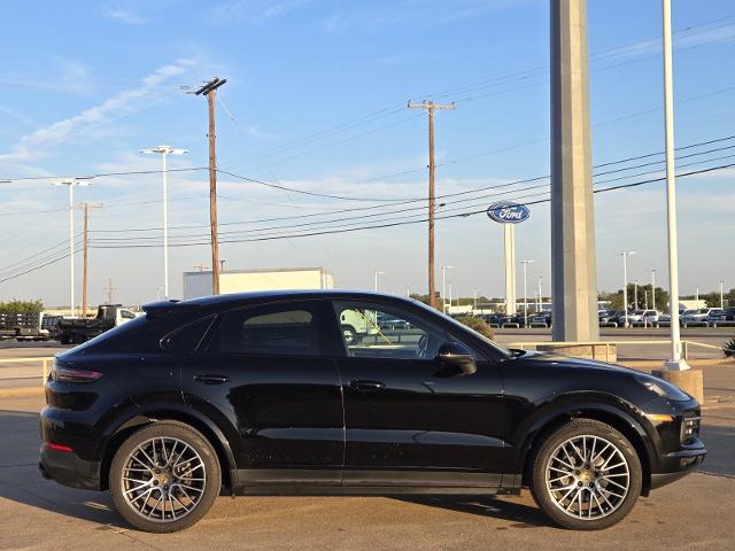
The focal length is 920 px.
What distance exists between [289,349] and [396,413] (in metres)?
0.88

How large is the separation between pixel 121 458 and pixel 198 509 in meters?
0.63

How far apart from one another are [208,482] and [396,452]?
1302 millimetres

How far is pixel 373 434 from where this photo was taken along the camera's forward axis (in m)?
6.30

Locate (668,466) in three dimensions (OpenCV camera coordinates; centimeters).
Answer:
(209, 132, 638)

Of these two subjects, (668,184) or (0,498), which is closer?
(0,498)

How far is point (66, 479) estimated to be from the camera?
638cm

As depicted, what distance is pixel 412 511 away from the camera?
22.8ft

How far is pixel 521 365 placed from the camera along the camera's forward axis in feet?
21.2

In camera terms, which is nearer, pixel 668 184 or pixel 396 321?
pixel 396 321

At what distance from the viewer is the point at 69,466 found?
20.8ft

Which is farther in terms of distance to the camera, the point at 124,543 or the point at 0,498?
the point at 0,498

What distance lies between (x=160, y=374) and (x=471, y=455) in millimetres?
2207

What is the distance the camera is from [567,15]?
2505cm

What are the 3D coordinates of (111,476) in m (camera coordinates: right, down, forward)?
(-1.74, 1.37, 6.29)

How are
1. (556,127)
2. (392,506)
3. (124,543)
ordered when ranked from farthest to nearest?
(556,127) → (392,506) → (124,543)

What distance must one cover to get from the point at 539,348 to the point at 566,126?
6342 mm

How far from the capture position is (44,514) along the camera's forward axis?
6.92 metres

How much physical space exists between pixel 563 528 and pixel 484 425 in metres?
0.92

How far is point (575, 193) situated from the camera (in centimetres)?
2533

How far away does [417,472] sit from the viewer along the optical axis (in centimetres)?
629

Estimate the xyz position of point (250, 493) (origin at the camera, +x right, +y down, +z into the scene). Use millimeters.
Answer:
(-809, 1511, 6398)

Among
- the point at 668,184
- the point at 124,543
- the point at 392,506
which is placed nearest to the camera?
the point at 124,543
